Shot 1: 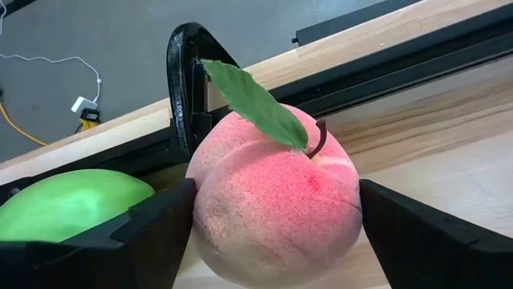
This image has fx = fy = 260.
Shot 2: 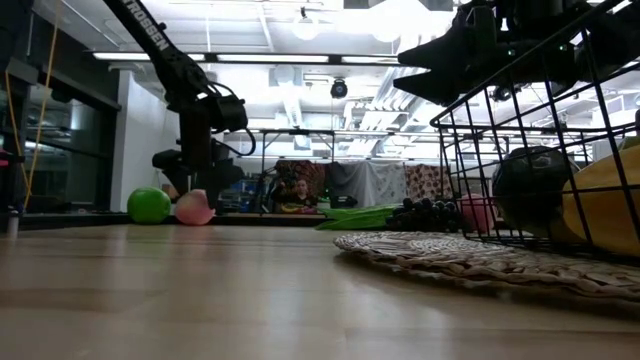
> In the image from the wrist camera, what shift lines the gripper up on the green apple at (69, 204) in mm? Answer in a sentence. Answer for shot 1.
Pointing the fingers straight at the green apple at (69, 204) calls for a shift of 88 millimeters left and 3 millimeters down.
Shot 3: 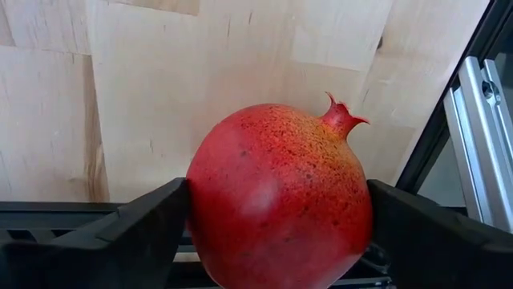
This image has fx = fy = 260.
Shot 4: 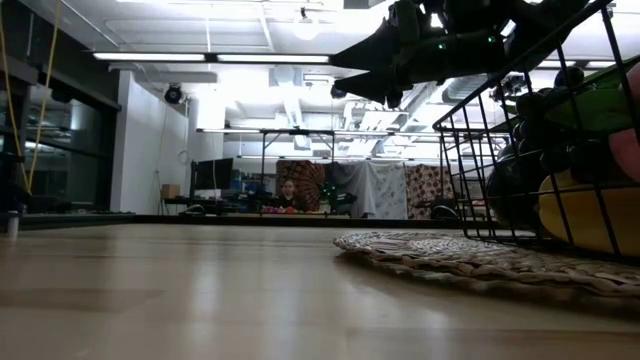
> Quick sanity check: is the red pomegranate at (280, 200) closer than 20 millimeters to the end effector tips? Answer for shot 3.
No
